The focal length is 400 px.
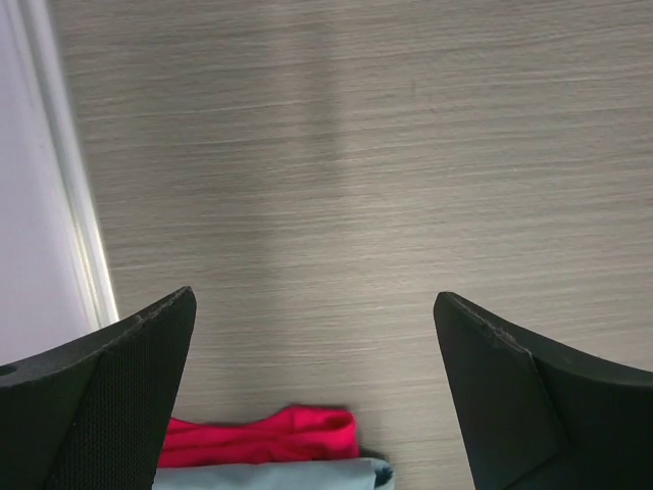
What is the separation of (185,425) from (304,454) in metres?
0.117

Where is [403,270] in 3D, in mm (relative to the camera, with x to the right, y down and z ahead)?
(66, 20, 347)

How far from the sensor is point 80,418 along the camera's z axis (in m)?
0.077

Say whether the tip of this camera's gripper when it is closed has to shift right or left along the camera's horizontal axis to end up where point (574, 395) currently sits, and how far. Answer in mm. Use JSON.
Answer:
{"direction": "right", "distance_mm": 47}

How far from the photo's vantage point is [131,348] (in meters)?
0.098

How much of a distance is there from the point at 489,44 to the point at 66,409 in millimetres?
339

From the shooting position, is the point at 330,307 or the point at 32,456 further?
the point at 330,307

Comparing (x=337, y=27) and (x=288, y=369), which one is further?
(x=288, y=369)

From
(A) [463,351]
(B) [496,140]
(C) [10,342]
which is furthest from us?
(C) [10,342]

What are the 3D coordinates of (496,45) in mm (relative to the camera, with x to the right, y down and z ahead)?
(128, -153, 301)

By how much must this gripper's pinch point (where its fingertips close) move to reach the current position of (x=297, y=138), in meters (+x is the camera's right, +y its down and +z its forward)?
(-0.021, -0.105, 0.168)

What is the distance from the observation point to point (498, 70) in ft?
1.003

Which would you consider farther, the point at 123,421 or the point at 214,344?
the point at 214,344

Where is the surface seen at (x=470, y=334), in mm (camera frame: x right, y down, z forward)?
(41, 25, 115)

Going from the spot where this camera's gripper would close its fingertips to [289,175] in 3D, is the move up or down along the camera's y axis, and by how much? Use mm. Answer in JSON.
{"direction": "up", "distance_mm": 77}

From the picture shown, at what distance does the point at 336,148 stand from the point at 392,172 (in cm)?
4.9

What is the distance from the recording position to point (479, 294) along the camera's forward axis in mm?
354

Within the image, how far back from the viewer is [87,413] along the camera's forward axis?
0.261 feet

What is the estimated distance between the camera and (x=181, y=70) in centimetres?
30.3

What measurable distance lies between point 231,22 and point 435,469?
1.461 feet

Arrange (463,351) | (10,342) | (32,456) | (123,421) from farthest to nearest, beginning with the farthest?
(10,342), (463,351), (123,421), (32,456)

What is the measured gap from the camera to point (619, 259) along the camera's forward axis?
347mm

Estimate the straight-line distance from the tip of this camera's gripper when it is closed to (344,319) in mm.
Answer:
215

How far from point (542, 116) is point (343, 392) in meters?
0.294

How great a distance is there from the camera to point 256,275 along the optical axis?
347 mm

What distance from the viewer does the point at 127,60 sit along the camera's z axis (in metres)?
0.301

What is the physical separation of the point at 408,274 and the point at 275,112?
0.568 feet
